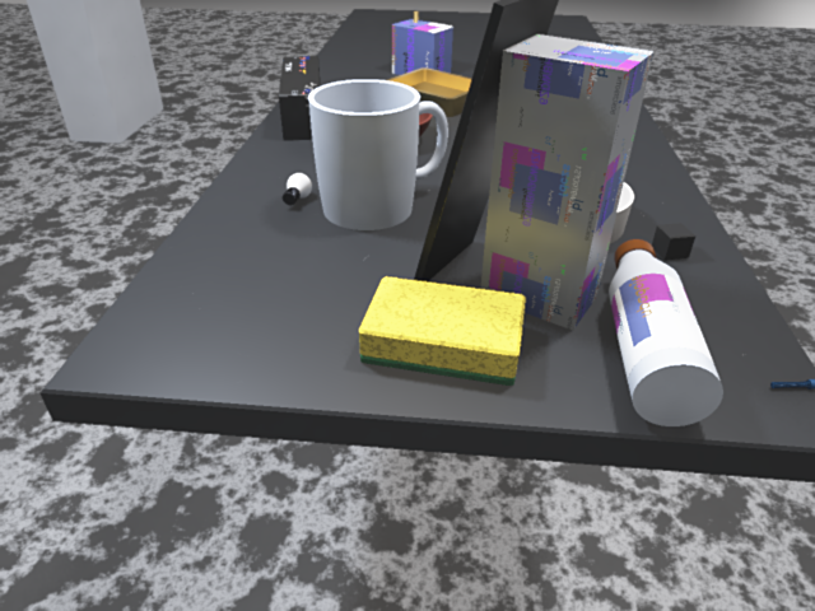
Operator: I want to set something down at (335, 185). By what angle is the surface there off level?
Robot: 86 deg.
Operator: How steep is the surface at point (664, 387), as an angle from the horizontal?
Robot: 90 deg.
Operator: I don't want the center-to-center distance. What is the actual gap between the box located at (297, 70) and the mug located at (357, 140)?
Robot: 5.6 in.
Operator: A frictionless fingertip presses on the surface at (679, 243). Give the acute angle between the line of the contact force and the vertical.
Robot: 88 deg.
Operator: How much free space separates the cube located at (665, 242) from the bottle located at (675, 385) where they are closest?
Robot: 1.7 in.
